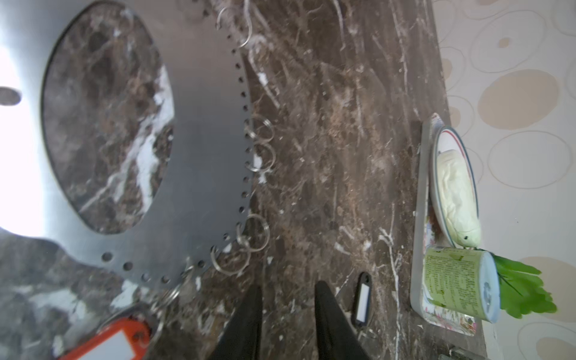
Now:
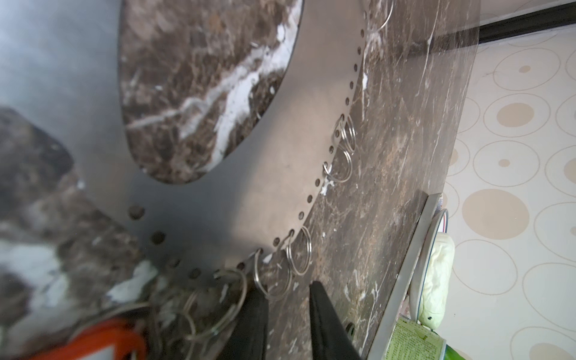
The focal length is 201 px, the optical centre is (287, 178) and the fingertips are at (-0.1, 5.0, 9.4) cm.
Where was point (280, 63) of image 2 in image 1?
[168, 117]
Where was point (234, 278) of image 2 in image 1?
[202, 271]
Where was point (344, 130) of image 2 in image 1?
[252, 131]
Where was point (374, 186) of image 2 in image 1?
[326, 149]
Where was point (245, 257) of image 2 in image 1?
[203, 256]
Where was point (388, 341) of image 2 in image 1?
[422, 276]
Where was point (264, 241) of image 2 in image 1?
[214, 240]
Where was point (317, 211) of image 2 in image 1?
[263, 197]
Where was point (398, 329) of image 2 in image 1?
[432, 261]
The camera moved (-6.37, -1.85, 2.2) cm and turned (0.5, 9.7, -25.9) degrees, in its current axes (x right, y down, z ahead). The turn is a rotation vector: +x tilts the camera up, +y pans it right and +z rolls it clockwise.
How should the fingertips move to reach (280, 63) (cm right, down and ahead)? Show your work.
Match in image 1: (168, 117)
Lens distortion: small
Corrected for the turn = (168, 117) rotated by (-0.5, -9.7, 25.9) degrees = (163, 54)
Shift in x = 163 - 280 = -117 px
Pixels from centre = 163 - 287 = -124 px
Depth = (focal length * move right - pixels from centre * move ahead) / shift = (201 * (-6.37) - (-124) * 2.2) / (-117) = (-1280.37 - (-272.8)) / (-117) = -1007.57 / (-117) = 8.6 cm
Right of the camera: about -0.3 cm
Down from the camera: about -4.6 cm
Offset = (right, down, depth) - fingertips = (-0.3, -4.6, 8.6) - (-0.1, 5.0, 9.4) = (-0.2, -9.6, -0.8) cm
Between the fingers? no
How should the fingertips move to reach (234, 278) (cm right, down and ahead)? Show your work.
Match in image 1: (202, 271)
Lens distortion: small
Corrected for the turn = (202, 271) rotated by (-0.5, -9.7, 25.9) degrees = (121, 224)
Shift in x = 121 - 234 = -113 px
Pixels from centre = 121 - 287 = -166 px
Depth = (focal length * move right - pixels from centre * move ahead) / shift = (201 * (-6.37) - (-166) * 2.2) / (-113) = (-1280.37 - (-365.2)) / (-113) = -915.17 / (-113) = 8.1 cm
Right of the camera: about -2.1 cm
Down from the camera: about 3.8 cm
Offset = (right, down, depth) - fingertips = (-2.1, 3.8, 8.1) - (-0.1, 5.0, 9.4) = (-2.0, -1.2, -1.3) cm
Between the fingers? maybe
